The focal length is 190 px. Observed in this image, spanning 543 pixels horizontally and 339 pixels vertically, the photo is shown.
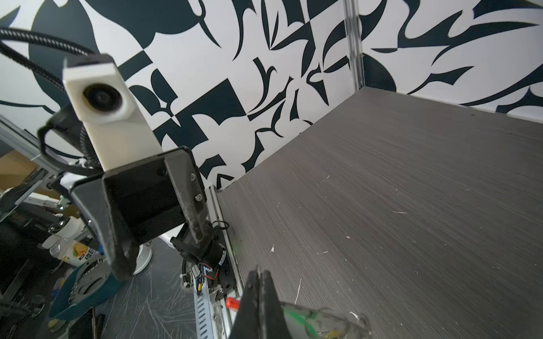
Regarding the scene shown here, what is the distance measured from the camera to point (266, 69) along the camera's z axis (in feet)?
2.153

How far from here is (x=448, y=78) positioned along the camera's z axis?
0.524 metres

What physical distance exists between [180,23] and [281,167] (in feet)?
1.603

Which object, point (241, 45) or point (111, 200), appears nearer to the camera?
point (111, 200)

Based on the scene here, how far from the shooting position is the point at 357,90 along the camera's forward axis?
807 millimetres

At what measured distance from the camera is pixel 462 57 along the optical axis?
0.476m

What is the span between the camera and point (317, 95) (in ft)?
2.538

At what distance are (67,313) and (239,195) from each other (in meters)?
0.624

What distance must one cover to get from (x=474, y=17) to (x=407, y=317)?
1.974 feet

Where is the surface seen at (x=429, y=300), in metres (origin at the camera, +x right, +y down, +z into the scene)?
(0.269, 0.190, 0.299)

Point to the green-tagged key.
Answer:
[293,318]

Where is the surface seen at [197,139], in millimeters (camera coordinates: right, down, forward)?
(-219, -107, 680)

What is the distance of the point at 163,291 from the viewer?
534mm

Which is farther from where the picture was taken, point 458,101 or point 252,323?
point 458,101

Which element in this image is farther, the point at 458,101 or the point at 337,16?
the point at 337,16

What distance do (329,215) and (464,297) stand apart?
238 millimetres

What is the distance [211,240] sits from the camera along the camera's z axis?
0.467m

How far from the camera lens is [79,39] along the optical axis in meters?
0.462
